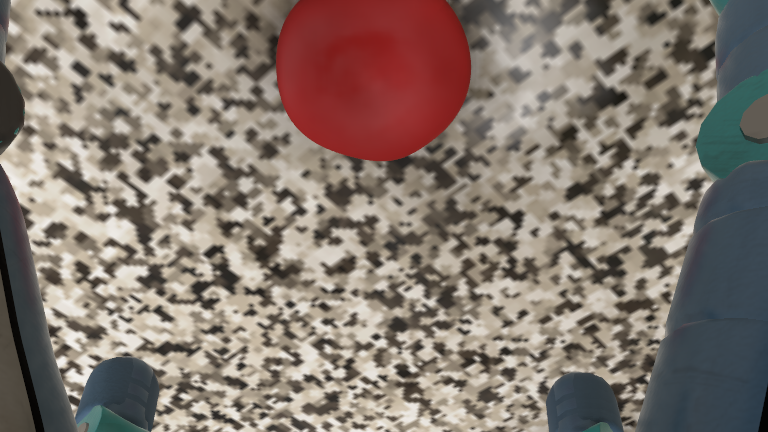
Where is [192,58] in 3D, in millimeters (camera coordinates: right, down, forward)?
(-54, -44, 194)

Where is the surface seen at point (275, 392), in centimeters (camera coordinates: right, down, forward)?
(-4.5, 7.3, 28.2)

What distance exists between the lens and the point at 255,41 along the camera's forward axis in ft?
0.62

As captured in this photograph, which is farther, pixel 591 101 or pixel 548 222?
pixel 548 222

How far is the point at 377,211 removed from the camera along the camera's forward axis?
0.23 m

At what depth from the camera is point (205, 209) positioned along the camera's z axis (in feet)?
0.74

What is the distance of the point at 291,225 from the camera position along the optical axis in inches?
9.04

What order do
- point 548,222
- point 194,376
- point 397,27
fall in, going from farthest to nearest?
point 194,376
point 548,222
point 397,27

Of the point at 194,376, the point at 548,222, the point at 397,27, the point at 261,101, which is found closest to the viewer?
the point at 397,27

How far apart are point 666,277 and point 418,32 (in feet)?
0.44

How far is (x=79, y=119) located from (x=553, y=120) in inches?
5.59

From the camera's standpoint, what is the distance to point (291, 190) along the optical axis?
0.725 ft

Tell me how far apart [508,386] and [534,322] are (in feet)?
0.12

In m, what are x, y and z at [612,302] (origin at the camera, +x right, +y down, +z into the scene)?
(0.084, 0.032, 0.251)

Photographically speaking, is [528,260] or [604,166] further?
[528,260]

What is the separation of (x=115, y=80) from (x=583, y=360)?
19.7 cm

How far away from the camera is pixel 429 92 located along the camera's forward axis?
0.598ft

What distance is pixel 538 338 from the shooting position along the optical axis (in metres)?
0.26

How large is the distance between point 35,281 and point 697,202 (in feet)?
0.70

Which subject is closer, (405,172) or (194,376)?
(405,172)

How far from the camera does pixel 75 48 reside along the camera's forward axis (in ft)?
0.63

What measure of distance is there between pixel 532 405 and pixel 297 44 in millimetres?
187

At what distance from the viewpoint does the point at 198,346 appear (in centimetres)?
26.5
